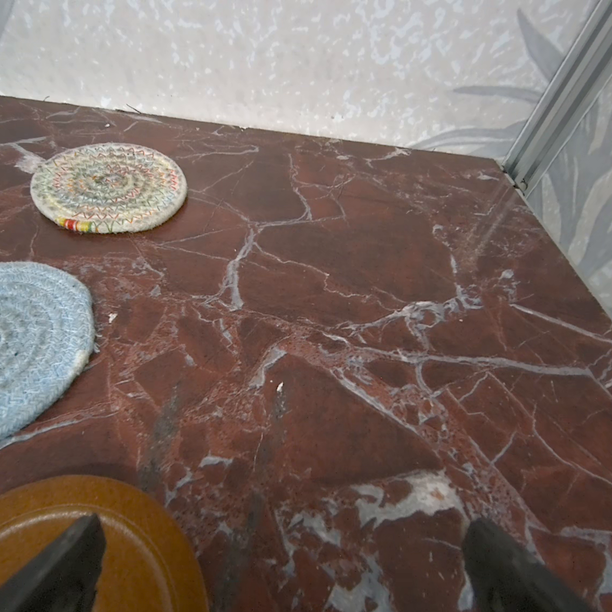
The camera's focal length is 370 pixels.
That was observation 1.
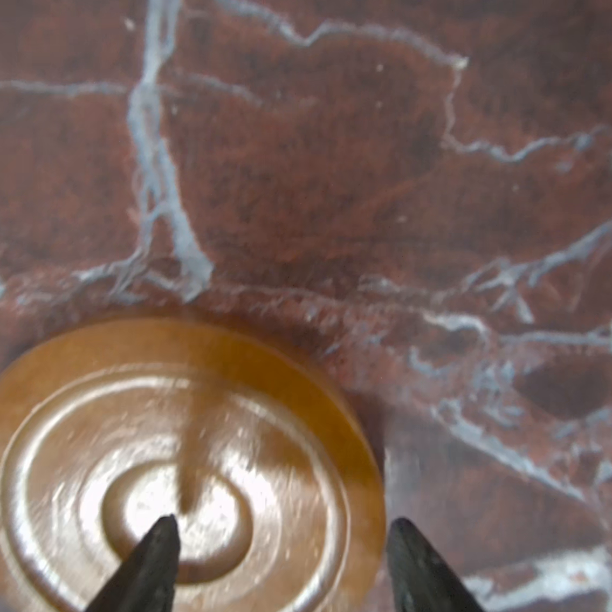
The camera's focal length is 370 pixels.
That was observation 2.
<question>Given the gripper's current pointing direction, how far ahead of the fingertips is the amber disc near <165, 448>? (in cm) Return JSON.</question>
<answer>{"value_cm": 0.7}</answer>
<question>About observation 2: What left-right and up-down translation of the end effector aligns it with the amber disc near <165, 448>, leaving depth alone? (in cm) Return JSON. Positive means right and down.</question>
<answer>{"right_cm": -2.7, "down_cm": -2.1}</answer>
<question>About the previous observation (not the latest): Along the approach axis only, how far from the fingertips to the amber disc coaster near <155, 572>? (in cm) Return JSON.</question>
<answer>{"value_cm": 2.0}</answer>
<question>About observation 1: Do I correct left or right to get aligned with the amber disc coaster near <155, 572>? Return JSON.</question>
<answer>{"value": "left"}</answer>
